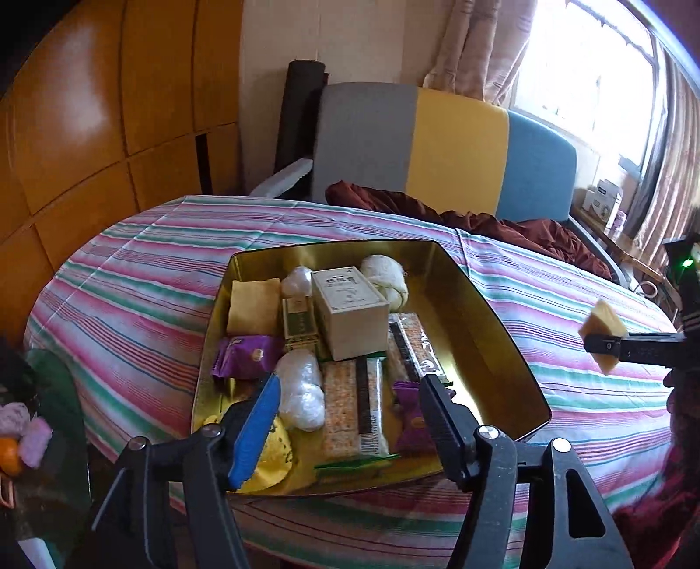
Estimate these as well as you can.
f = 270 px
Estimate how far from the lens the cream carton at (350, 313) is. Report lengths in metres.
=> 0.215 metres
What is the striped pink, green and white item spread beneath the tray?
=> A tablecloth
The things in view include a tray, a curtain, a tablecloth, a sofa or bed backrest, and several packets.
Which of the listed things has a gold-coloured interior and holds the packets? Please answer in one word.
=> Tray
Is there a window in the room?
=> Yes, there is a window in the room.
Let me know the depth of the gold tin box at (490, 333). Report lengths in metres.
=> 0.252 metres
